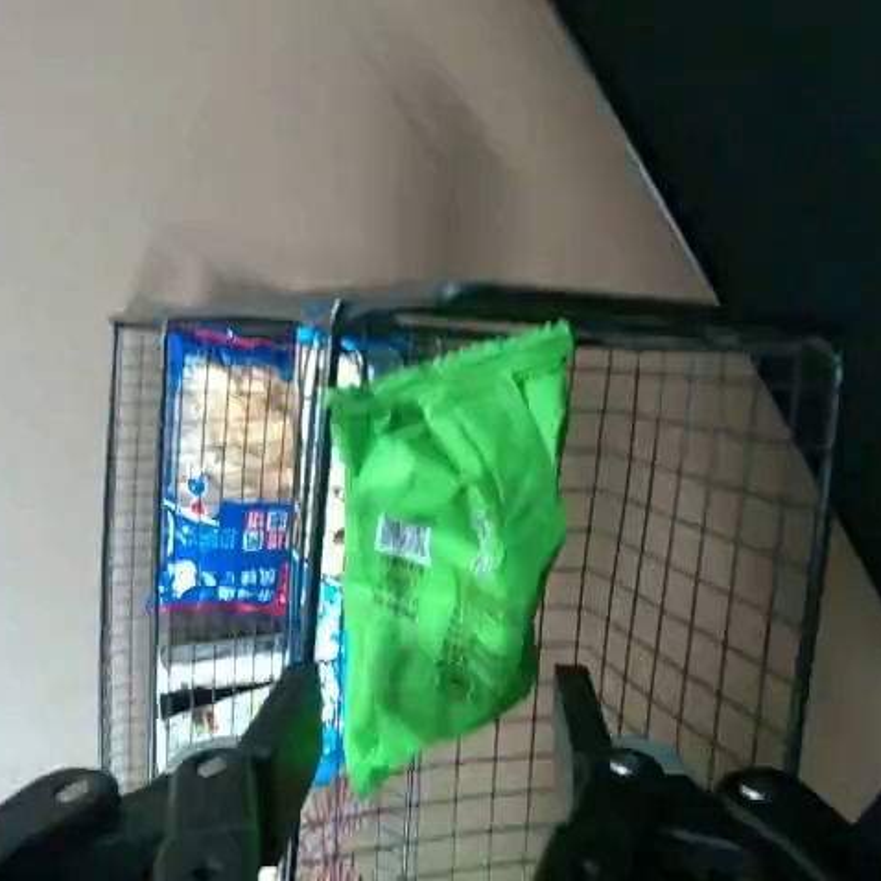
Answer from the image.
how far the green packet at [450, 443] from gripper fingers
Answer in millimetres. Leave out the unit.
54

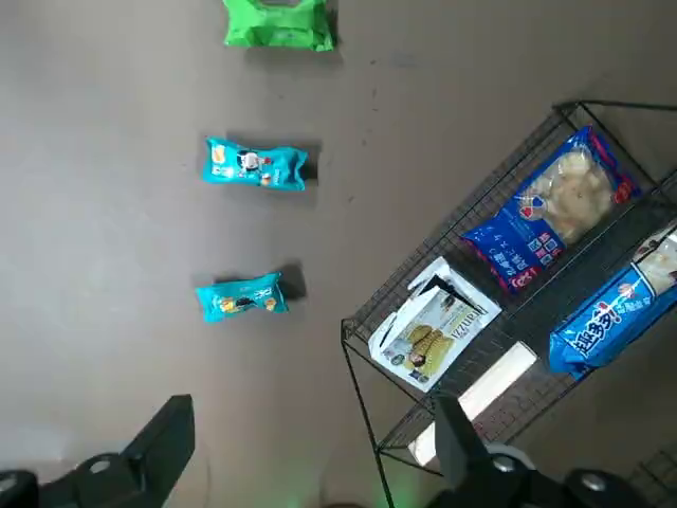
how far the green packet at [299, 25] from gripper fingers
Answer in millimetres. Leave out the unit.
441

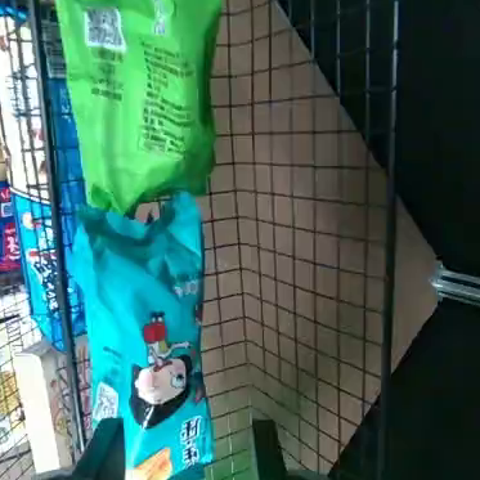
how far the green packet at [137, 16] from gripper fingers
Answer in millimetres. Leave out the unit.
129

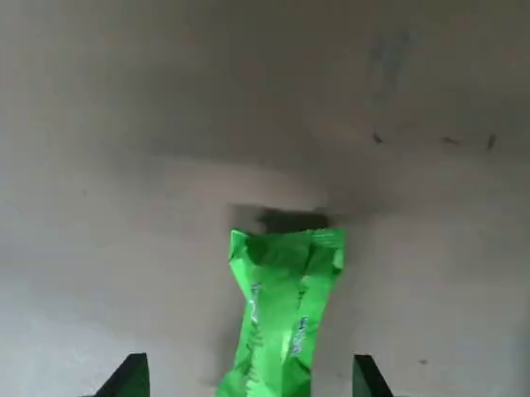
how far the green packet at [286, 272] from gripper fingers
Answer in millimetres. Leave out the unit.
43

